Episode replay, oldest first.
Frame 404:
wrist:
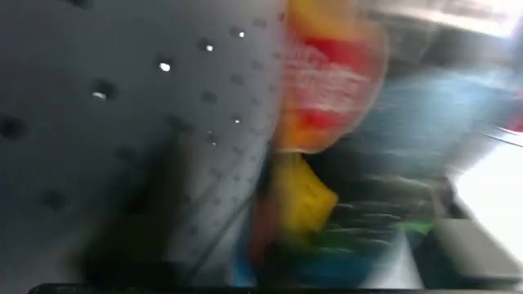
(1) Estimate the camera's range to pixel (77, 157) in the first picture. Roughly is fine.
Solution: 69mm
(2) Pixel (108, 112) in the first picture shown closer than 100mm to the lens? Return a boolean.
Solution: true
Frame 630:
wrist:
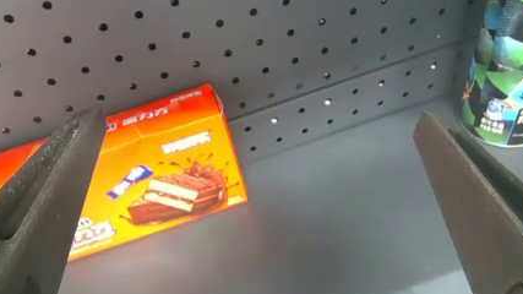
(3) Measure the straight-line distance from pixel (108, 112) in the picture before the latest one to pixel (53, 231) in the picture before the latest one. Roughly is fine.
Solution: 34mm
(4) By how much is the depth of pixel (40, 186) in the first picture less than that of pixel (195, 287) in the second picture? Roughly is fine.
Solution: 235mm
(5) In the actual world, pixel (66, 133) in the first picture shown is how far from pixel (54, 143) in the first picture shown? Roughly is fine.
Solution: 3mm
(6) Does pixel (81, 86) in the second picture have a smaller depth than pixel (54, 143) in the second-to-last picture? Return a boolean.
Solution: false
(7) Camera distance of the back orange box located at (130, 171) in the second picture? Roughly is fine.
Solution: 288mm
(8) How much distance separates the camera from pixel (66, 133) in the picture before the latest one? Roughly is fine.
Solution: 64mm
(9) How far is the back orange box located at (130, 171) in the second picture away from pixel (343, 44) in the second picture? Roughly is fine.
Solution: 191mm
